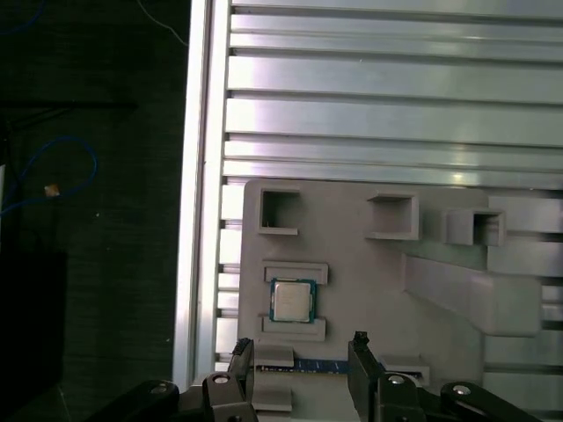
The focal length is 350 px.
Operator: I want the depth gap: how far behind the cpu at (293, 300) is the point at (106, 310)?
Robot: The point at (106, 310) sits 86.4 centimetres further back.
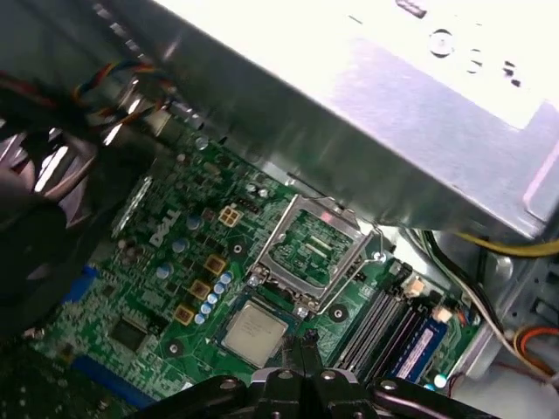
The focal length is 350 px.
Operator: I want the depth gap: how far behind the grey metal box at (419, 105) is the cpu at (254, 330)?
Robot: The cpu at (254, 330) sits 13.7 centimetres further back.
